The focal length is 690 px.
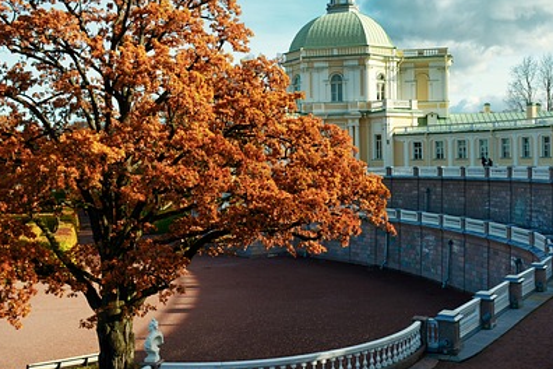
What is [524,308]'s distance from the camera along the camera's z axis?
19265 mm

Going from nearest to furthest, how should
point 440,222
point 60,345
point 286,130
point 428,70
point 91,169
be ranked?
point 91,169 → point 286,130 → point 60,345 → point 440,222 → point 428,70

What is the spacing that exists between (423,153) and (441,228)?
80.1ft

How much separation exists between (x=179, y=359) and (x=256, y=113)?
35.4 feet

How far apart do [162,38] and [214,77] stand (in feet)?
4.77

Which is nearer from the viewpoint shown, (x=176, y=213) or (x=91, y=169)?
(x=91, y=169)

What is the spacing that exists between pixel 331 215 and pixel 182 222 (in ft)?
11.0

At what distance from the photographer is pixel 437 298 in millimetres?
32618

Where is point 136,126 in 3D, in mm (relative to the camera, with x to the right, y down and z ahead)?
(-2751, -1140, 13473)

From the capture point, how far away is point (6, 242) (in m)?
14.0

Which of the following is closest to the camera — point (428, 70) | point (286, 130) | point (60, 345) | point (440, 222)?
point (286, 130)

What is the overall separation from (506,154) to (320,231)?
131ft

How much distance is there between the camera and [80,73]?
14905 millimetres

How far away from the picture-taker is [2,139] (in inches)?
589

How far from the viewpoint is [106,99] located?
49.8 ft

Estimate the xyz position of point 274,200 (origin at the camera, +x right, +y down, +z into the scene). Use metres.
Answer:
(-0.04, 0.32, 13.92)

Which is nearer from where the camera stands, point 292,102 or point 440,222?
point 292,102

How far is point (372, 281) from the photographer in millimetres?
37297

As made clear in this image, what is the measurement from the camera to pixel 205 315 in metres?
29.3

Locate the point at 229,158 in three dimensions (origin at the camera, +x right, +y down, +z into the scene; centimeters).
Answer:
(-97, -54, 1419)

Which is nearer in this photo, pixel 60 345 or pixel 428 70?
pixel 60 345

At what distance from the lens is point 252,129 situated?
15.4 m

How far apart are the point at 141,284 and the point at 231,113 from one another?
161 inches
